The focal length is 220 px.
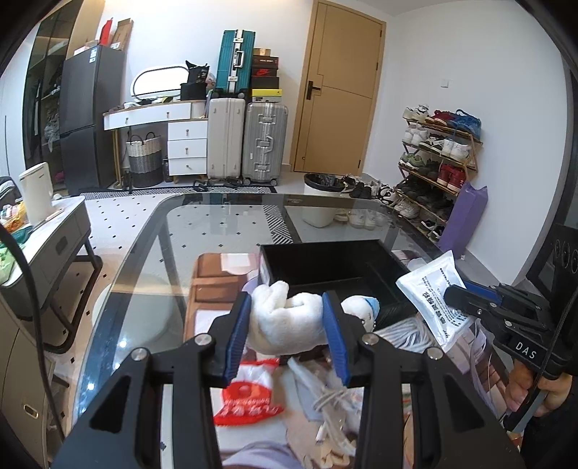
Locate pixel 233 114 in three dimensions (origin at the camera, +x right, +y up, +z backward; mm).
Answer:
(-435, 1005, -1534)

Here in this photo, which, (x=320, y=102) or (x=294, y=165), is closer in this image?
(x=320, y=102)

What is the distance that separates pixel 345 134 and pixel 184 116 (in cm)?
175.4

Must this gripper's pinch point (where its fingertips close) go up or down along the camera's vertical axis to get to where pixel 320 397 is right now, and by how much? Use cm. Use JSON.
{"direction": "down", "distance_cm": 9.5}

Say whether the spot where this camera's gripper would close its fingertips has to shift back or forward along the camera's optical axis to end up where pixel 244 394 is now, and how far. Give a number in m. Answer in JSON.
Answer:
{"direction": "forward", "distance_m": 0.022}

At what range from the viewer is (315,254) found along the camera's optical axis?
28.4 centimetres

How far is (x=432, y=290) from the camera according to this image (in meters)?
0.17

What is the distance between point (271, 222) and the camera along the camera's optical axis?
483 mm

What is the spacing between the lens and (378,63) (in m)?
1.82

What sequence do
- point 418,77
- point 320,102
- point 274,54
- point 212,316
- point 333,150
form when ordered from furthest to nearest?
point 333,150
point 320,102
point 274,54
point 418,77
point 212,316

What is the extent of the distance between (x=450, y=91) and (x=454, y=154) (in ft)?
2.37

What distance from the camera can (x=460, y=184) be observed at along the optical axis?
3.722ft

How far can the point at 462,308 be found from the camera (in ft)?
0.46

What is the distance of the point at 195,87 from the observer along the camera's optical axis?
137.5 cm

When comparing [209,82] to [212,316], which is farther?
[209,82]

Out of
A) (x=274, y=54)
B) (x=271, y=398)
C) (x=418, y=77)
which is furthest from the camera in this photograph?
(x=274, y=54)

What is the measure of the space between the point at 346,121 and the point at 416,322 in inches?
99.88

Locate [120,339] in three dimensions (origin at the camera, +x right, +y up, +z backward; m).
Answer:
(-0.200, -0.119, -0.188)

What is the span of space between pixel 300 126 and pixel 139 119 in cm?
160.5

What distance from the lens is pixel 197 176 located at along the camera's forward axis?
70.85 inches

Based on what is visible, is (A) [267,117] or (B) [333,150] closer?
(A) [267,117]

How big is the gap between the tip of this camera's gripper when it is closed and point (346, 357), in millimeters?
64

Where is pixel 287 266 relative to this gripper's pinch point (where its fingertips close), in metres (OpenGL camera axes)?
(-0.001, 0.001, -0.149)

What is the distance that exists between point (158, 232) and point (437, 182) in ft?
5.51

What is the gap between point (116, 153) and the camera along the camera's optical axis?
1.51m

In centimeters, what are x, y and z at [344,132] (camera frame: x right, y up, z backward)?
(65.7, 123.9, -230.3)

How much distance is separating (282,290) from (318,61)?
8.266 feet
